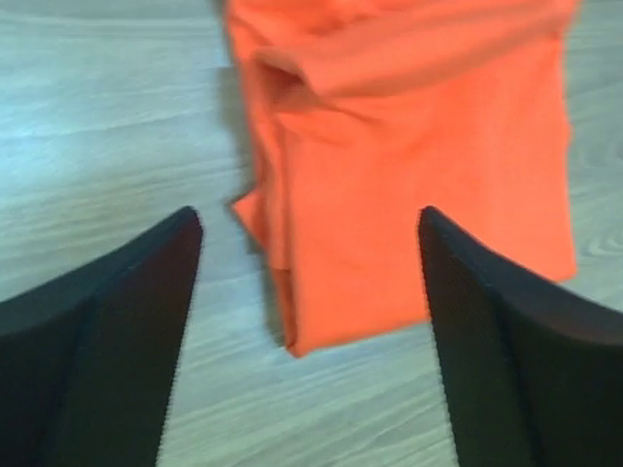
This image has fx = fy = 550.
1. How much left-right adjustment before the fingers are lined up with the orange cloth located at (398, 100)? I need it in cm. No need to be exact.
Right: 5 centimeters.
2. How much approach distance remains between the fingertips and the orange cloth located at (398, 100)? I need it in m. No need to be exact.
0.16 meters.
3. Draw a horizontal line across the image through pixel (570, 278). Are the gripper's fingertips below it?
No.
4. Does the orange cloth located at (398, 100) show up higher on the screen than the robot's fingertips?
Yes.
